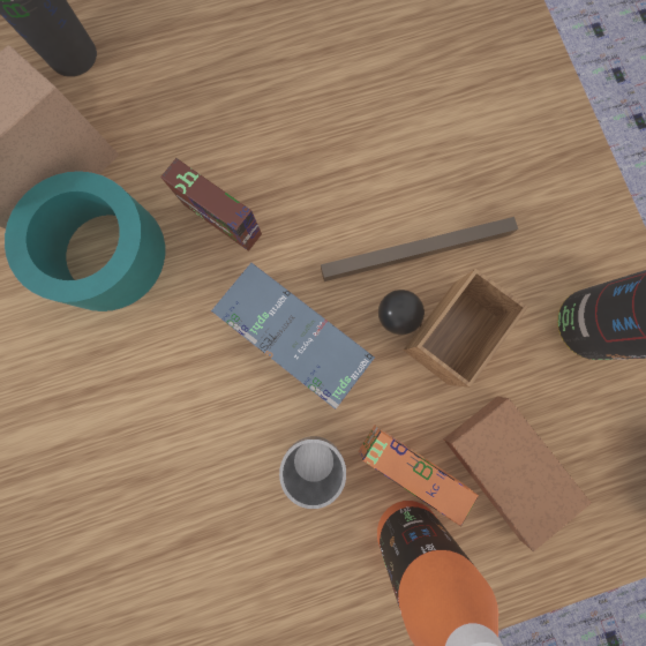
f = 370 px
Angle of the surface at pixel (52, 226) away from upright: 0°
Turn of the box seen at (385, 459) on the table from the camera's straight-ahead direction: 59°
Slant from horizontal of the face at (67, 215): 90°
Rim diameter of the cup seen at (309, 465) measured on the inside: 0.046 metres
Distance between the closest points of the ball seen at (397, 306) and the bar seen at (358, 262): 0.028 metres
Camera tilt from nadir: 7°
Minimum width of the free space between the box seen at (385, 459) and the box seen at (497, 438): 0.010 metres
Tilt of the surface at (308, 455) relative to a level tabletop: 0°
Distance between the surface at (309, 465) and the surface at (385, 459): 0.070 metres
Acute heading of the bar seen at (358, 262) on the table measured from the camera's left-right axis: 14°
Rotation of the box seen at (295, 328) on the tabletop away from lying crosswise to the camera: 38°
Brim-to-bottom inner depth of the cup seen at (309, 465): 0.039 metres
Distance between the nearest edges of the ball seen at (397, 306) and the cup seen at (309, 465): 0.105 metres
